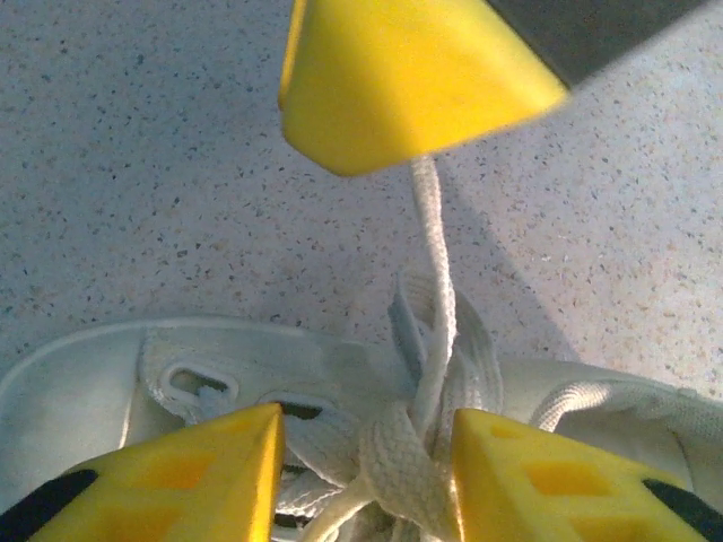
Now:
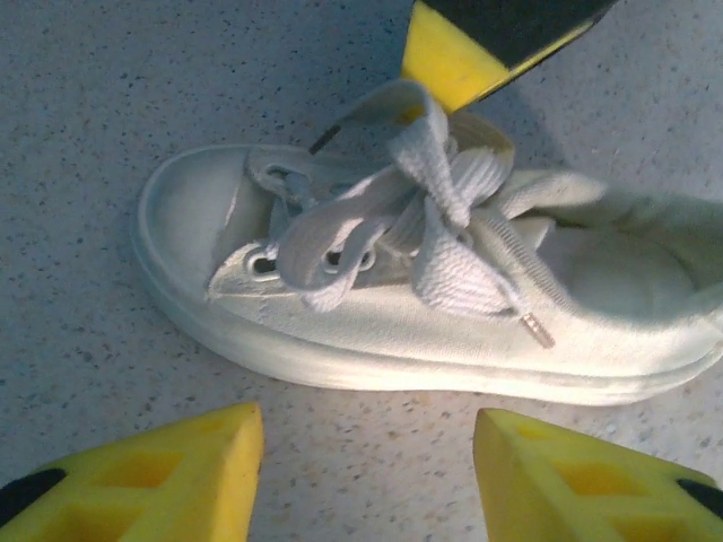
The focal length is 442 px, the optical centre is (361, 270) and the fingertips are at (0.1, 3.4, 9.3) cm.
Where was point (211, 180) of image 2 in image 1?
[87, 400]
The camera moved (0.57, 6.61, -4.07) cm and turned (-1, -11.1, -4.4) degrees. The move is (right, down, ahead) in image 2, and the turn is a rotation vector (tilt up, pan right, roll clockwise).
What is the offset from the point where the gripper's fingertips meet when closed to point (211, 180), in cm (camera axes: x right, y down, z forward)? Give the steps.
Match in image 1: (87, 400)
Lens distortion: small
Corrected for the turn = (87, 400) rotated by (1, 11.1, 4.4) degrees = (187, 364)
Parallax in y = 364 - 180 = 184 px
Pixels from centre = 364 - 270 = 94 px
Depth = (focal length * move down - pixels from centre * move ahead) / parallax = (442 * 6.61 - 94 * (-4.07)) / 184 = (2921.62 - (-382.58)) / 184 = 3304.2 / 184 = 18.0 cm
Right of the camera = (x - centre x) * depth / focal length = (211 - 361) * 18.0 / 442 = -6.1 cm
Down from the camera = (y - centre y) * depth / focal length = (180 - 270) * 18.0 / 442 = -3.7 cm
From the fingertips = (right, down, depth) - fingertips = (-6.1, -3.7, 18.0) - (0.1, 3.4, 9.3) = (-6.2, -7.1, 8.7) cm
Would the fingertips close on that exact spot? no
